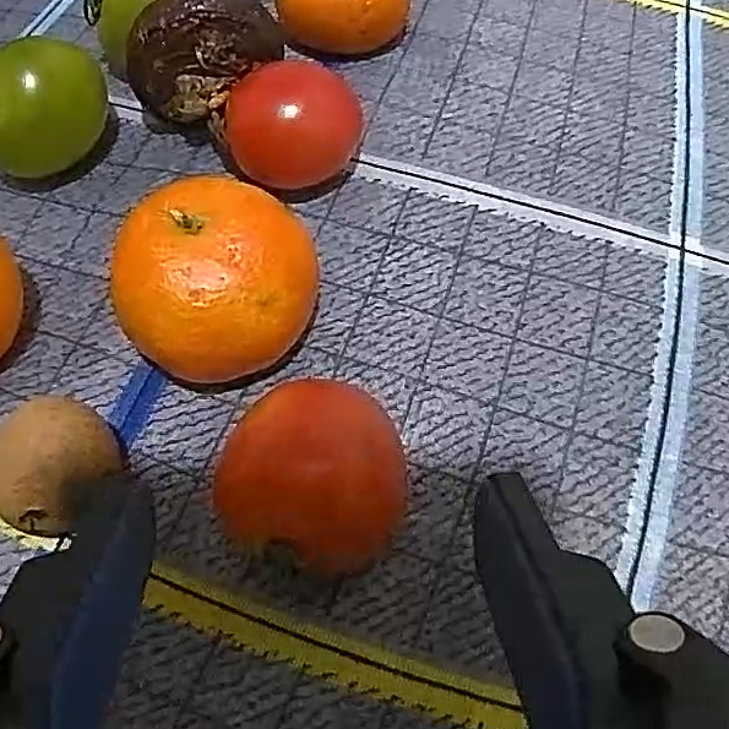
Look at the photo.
A grasp on the tomato at 293,123 requires a jaw opening of about 0.031 meters.
The image puts the tomato at 293,123 at a depth of 0.162 meters.
